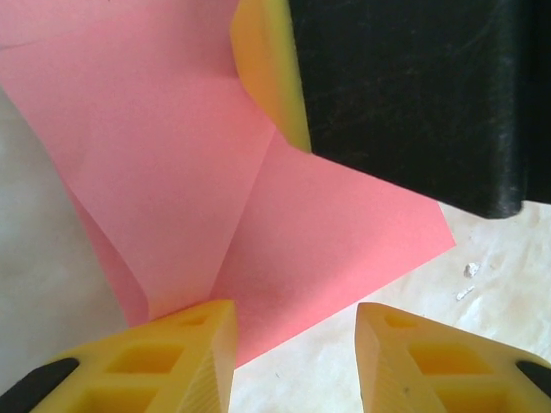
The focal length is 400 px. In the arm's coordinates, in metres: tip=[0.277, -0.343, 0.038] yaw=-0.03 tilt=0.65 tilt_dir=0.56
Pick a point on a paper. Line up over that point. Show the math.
Paper: pixel (180, 133)
Where the gripper would land: (254, 287)
Error right in the image ≈ -0.019 m
Error up in the image ≈ 0.044 m
Image right, in the arm's axes = (cos(yaw), sin(yaw)) = (cos(-0.03), sin(-0.03)) = (1.000, -0.030)
Image up, in the arm's axes = (-sin(yaw), cos(yaw)) = (0.030, 1.000)
Move = error right * image right + error up * image up = -0.019 * (1.000, -0.030) + 0.044 * (0.030, 1.000) = (-0.018, 0.045) m
Goal = tip + move = (0.277, -0.343) + (-0.018, 0.045) = (0.259, -0.298) m
Length of the move = sqrt((-0.018)^2 + 0.045^2) = 0.048 m
Already lined up (within 0.02 m)? 0.048 >= 0.02, so no
